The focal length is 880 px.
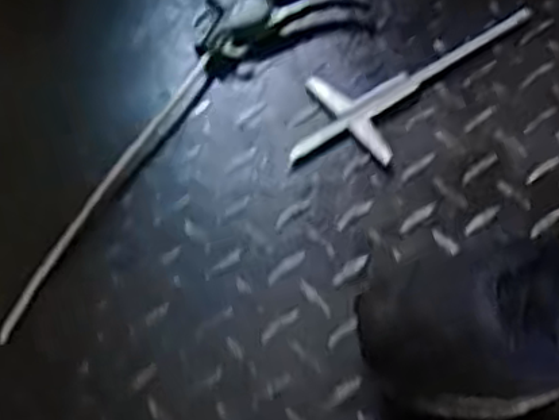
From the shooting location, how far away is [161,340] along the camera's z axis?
1.806 ft

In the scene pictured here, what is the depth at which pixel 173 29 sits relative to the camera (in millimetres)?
692

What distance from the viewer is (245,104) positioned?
656 mm

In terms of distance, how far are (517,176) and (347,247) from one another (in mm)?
127

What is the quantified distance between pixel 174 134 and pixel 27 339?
18.2 centimetres

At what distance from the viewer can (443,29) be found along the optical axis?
2.164 ft

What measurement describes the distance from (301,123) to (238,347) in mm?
180

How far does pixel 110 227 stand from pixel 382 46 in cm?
24.6

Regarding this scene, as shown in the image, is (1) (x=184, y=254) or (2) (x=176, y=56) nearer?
(1) (x=184, y=254)

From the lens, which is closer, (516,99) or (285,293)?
(285,293)

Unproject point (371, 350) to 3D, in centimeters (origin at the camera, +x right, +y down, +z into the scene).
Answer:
(5.0, 7.6, 47.6)

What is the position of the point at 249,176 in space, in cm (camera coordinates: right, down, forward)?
(-2.1, -2.4, 62.0)

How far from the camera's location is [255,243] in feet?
1.94

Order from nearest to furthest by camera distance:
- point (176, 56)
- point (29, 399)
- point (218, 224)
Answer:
point (29, 399) < point (218, 224) < point (176, 56)

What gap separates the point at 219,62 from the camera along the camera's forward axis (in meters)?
0.67

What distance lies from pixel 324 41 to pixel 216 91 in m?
0.09

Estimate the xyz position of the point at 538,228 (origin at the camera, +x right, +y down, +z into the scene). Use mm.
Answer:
(169, 12, 572)

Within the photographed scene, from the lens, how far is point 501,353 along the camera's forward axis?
18.07 inches

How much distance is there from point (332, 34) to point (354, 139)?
0.11 m

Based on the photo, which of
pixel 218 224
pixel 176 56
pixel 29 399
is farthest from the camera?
pixel 176 56

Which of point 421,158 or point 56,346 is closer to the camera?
point 56,346

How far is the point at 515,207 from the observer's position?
58.2 centimetres

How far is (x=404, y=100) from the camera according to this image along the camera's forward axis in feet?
2.08
